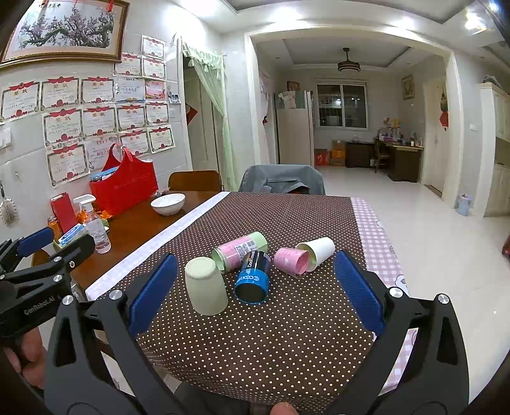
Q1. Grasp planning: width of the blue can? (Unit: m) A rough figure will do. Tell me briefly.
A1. Roughly 0.06 meters.

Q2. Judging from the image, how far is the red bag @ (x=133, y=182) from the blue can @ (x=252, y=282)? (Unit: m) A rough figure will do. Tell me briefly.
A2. It comes to 0.97 meters.

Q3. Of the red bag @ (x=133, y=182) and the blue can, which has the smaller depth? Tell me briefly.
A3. The closer one is the blue can.

